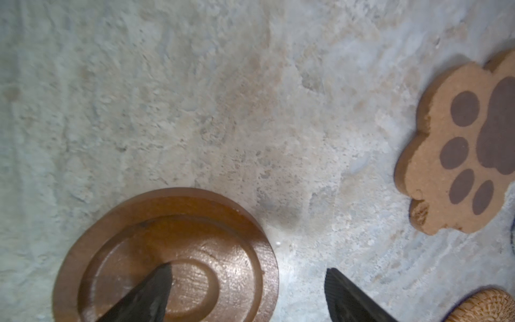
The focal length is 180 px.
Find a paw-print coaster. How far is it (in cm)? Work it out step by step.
Pixel: (455, 170)
Edge pixels: (454, 69), (454, 228)
Size in the image = 228 - 69 = 159 px
Real size ≈ 10.6 cm
Distance from the camera = focal length * real size / size in the image = 180 * 10.6 / 159 = 12.0 cm
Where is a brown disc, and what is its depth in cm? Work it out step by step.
Pixel: (183, 226)
Edge pixels: (67, 254), (273, 254)
Size in the image = 273 - 67 = 206 px
Real size ≈ 10.1 cm
Distance from the camera = focal length * real size / size in the image = 180 * 10.1 / 206 = 8.8 cm
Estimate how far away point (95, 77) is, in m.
0.077
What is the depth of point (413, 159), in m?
0.113
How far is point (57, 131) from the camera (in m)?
0.078
